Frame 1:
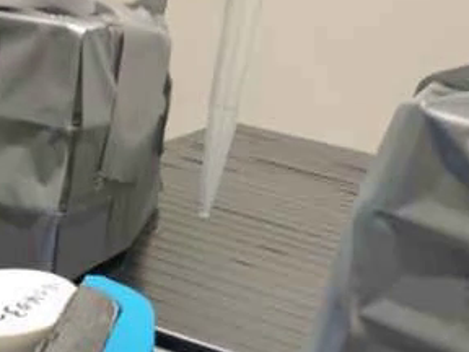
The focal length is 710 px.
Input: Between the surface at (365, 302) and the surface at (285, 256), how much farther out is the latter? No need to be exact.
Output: 175 mm more distance.
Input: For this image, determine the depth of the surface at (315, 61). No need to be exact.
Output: It's roughly 787 mm from the lens.
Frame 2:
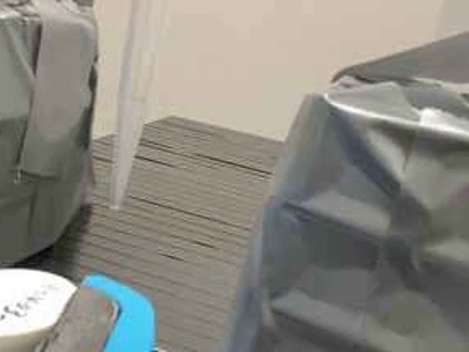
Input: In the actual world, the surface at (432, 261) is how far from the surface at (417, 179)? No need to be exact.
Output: Somewhere around 25 mm.
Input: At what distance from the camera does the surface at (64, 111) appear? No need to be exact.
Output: Maybe 325 mm.
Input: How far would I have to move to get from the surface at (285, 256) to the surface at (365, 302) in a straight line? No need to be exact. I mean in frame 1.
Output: I get 176 mm.
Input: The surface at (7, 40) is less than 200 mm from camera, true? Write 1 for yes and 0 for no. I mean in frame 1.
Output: 0
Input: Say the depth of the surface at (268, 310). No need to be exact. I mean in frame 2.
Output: It's roughly 228 mm from the lens.
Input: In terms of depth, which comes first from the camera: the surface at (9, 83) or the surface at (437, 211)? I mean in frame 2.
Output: That's the surface at (437, 211).
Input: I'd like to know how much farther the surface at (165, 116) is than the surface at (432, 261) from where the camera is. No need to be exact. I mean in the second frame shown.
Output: Just about 618 mm.
